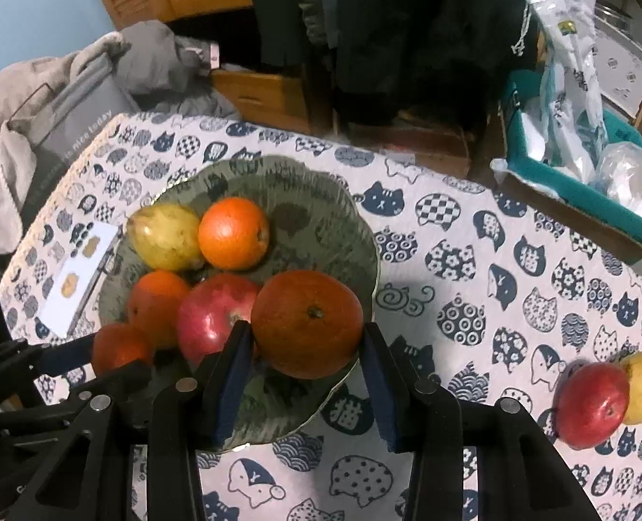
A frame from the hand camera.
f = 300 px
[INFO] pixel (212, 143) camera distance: 327 mm.
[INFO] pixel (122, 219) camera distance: 318 mm.
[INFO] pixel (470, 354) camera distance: 186 mm.
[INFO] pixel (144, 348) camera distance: 148 mm.
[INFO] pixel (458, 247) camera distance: 221 mm.
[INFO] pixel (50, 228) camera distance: 316 mm.
